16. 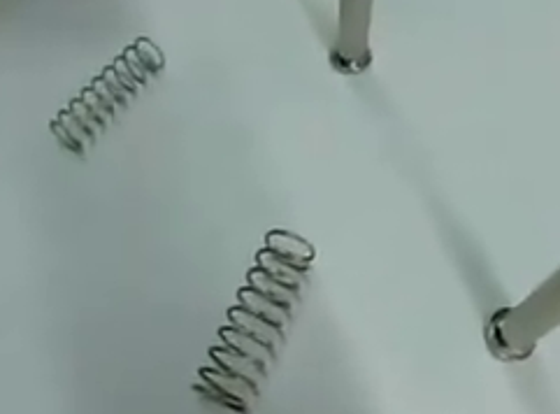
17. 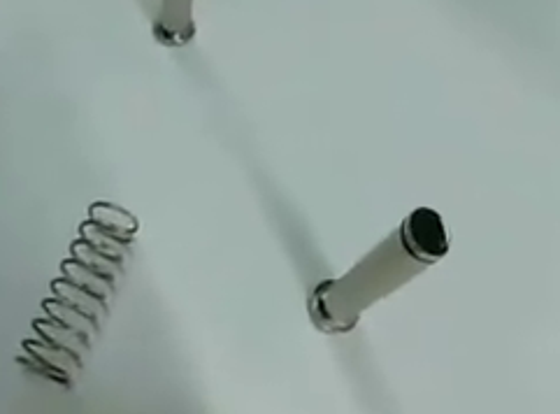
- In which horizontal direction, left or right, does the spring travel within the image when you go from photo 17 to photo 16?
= right
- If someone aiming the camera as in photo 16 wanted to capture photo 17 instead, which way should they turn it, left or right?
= right
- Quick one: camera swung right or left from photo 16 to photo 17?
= right
